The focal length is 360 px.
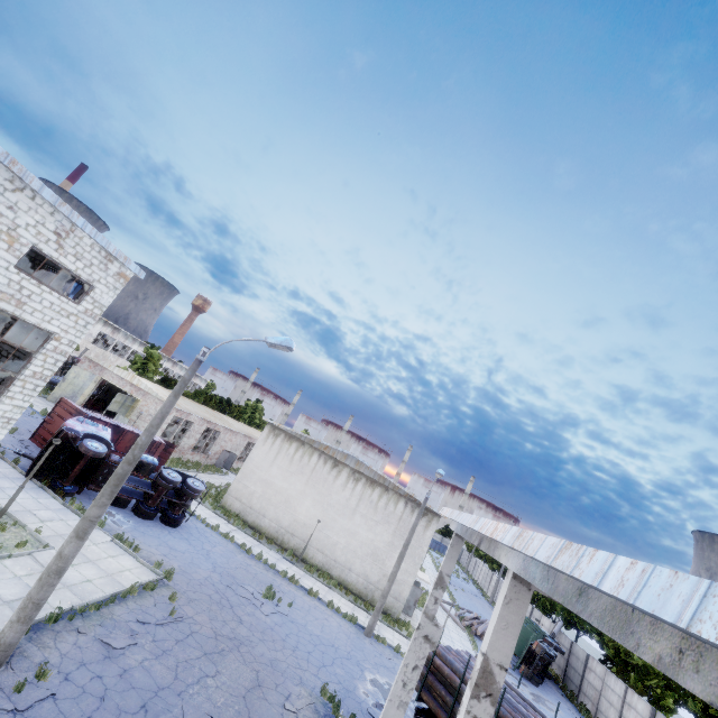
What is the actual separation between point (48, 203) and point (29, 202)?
59 cm

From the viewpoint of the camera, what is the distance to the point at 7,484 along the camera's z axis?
16.5 metres

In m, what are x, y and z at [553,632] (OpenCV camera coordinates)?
(19.21, 26.97, 35.44)

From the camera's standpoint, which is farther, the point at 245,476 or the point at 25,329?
the point at 245,476

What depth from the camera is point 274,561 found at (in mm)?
24781

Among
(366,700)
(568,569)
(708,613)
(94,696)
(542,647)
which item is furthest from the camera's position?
(542,647)

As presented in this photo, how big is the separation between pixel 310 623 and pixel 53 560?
14.2 metres

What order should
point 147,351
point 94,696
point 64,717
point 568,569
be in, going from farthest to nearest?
point 147,351 > point 94,696 > point 64,717 > point 568,569

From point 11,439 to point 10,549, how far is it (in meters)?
12.5

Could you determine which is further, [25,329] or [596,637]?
[596,637]

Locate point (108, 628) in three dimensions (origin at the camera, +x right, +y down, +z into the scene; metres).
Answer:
(-7.99, 8.60, 11.45)

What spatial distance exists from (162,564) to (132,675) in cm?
650

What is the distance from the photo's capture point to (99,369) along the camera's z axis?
37125 mm

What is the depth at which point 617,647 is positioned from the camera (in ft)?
98.1

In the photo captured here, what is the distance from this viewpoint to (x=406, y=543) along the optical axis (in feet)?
73.6

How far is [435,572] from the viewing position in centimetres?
5716

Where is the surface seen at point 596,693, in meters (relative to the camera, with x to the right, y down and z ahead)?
(18.94, 26.73, 28.66)

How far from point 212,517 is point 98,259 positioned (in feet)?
64.6

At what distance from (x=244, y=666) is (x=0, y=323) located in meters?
18.4

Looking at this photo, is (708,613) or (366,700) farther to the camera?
(366,700)

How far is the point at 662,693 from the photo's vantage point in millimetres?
26453

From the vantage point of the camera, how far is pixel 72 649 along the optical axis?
33.1 feet

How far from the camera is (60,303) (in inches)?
585
